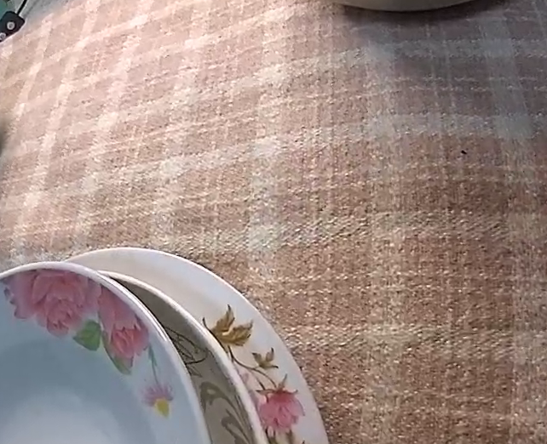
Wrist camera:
<question>Does the surface at (511, 332) fall at a range of less than 30 centimetres from the camera?</question>
<answer>yep</answer>
<question>Camera-to-surface at (500, 295) range?</question>
<answer>Somewhere near 15.8 centimetres.</answer>
<question>Where along the depth axis is the surface at (250, 40), counting from the camera?</question>
<answer>25.1 centimetres or so.</answer>
<question>Say the depth of the surface at (325, 26).</question>
<answer>23.4 centimetres, roughly.</answer>
<question>Which is nearer in depth, the surface at (224, 234) or the surface at (98, 167)?</question>
<answer>The surface at (224, 234) is closer.</answer>
<question>Compute the norm of the vector from the surface at (325, 26) to the surface at (404, 138).</question>
<answer>I get 7.5 centimetres.</answer>
<question>how far apart the surface at (98, 167) and the surface at (500, 295)</question>
<answer>My estimate is 19.6 centimetres.</answer>
